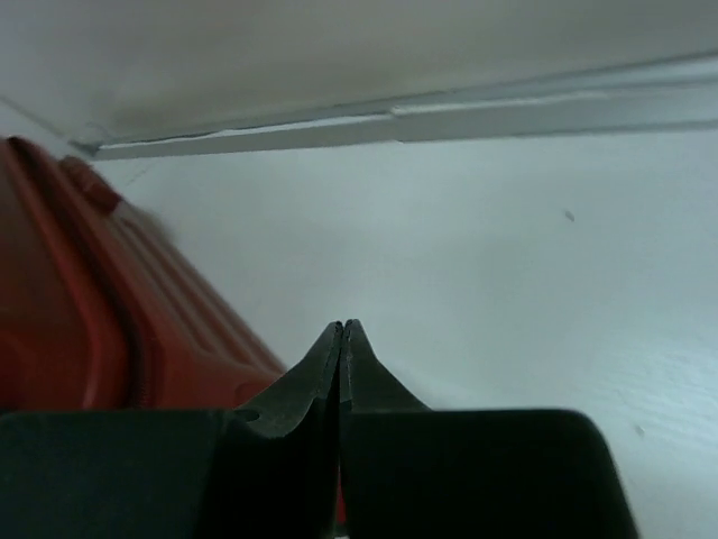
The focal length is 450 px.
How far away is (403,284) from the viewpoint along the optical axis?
26.8 cm

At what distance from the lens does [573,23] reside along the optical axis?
0.795 feet

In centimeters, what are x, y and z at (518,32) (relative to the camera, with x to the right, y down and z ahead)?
(9.3, -14.1, 25.8)

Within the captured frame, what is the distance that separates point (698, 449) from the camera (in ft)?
0.557

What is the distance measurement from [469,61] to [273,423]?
0.288 m

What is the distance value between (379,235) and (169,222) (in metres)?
0.255

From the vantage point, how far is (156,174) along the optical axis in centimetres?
49.2

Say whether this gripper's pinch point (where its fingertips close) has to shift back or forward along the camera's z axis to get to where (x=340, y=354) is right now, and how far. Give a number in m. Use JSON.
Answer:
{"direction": "back", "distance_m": 0.039}

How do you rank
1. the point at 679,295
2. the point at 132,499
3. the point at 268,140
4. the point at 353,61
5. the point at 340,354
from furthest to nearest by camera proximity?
the point at 268,140 → the point at 353,61 → the point at 679,295 → the point at 340,354 → the point at 132,499

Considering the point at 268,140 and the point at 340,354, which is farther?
the point at 268,140

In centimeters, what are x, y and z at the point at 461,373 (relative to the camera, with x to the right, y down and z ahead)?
(5.2, 5.2, 23.1)

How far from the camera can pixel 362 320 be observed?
0.904 feet

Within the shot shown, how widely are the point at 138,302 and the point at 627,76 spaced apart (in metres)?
0.276

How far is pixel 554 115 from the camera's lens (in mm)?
253

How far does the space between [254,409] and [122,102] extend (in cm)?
53.9

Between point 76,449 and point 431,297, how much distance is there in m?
0.232

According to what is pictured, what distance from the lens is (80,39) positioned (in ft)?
1.330

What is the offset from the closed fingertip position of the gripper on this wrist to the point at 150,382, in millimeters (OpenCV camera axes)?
(-75, 22, 19)

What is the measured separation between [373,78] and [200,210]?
202 mm

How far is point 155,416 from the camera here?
0.034 m

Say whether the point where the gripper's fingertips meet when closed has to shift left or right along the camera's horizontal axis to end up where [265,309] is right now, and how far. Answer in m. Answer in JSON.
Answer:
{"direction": "left", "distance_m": 0.065}

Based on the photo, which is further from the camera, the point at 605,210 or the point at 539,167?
the point at 539,167

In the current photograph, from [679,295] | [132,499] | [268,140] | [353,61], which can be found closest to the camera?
[132,499]

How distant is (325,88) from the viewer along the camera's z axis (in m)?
0.363

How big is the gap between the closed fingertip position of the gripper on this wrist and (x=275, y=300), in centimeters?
18.3

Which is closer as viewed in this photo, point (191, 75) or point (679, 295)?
point (679, 295)

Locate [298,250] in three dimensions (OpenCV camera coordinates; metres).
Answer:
(-0.046, -0.016, 0.327)
